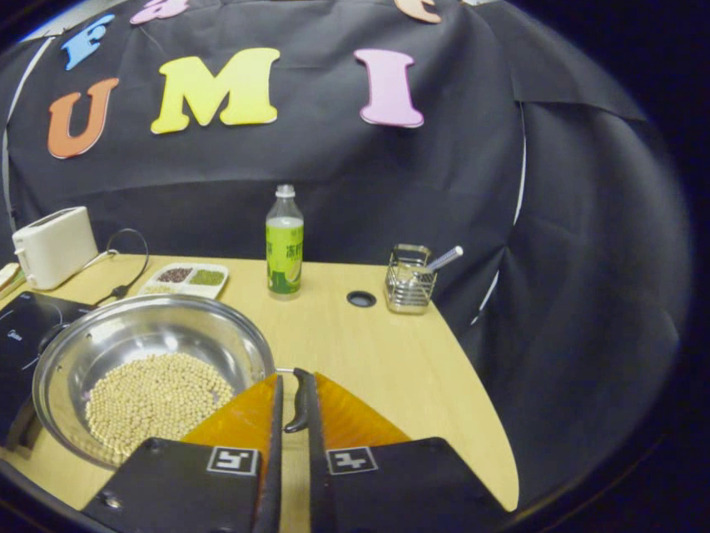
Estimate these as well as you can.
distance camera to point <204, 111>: 508 millimeters
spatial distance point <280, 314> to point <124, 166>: 663 millimeters
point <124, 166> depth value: 490 millimeters
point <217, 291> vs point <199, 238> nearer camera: point <217, 291>
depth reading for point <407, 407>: 275 millimeters
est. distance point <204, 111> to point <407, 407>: 824 millimeters
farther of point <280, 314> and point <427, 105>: point <427, 105>
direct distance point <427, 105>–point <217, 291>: 738 millimeters
